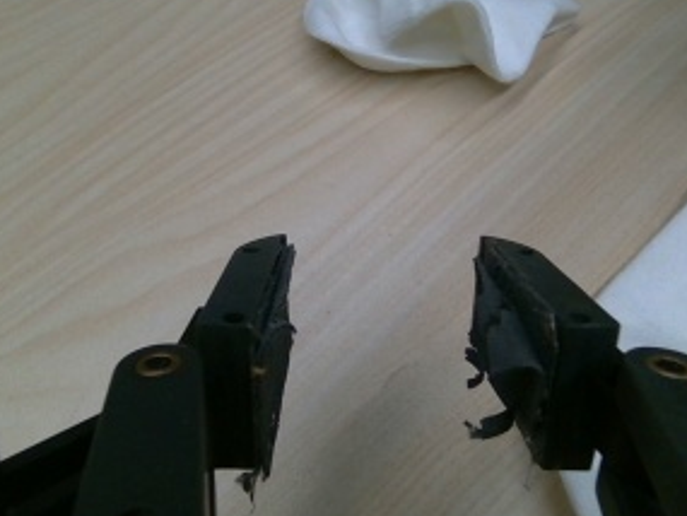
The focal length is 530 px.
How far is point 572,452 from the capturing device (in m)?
0.073

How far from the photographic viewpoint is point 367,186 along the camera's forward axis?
0.577ft

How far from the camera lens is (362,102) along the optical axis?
197mm

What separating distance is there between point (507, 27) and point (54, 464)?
0.654 feet

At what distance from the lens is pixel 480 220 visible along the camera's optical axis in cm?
16.8

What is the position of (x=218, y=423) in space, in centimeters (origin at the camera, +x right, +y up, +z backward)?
(-1.7, -2.3, -7.3)

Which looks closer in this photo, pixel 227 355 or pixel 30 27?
pixel 227 355

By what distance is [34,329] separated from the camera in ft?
0.503

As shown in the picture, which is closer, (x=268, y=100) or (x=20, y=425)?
(x=20, y=425)

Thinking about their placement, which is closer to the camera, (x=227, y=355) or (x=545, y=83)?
(x=227, y=355)

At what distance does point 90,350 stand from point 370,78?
0.455ft

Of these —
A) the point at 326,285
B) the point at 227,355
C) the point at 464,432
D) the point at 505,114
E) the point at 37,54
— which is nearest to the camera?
the point at 227,355

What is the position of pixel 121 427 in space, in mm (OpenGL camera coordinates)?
(-24, -19, -57)

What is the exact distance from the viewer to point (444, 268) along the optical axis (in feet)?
0.520

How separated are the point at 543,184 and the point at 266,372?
133 mm

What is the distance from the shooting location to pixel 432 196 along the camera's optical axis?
0.173 m

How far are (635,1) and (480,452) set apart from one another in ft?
0.673

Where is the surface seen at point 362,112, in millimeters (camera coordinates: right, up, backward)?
(7, 54, -194)

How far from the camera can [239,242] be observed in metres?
0.167

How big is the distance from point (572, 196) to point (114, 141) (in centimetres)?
16.2

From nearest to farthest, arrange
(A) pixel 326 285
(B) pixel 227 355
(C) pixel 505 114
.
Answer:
1. (B) pixel 227 355
2. (A) pixel 326 285
3. (C) pixel 505 114

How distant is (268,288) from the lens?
8.2 centimetres

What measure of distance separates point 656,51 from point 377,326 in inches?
6.40
